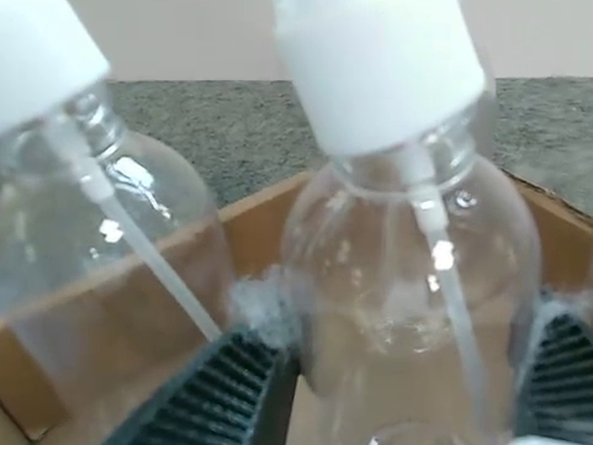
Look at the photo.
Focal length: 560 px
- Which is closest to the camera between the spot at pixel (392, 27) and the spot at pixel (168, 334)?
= spot at pixel (392, 27)
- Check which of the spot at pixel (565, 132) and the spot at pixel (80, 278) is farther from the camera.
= spot at pixel (565, 132)
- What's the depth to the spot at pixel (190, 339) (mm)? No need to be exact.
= 108
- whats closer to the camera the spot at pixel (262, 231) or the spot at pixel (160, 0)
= spot at pixel (262, 231)
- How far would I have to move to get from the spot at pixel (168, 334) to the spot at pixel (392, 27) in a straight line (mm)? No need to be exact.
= 66
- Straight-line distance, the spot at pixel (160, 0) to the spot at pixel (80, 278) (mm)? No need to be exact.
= 266
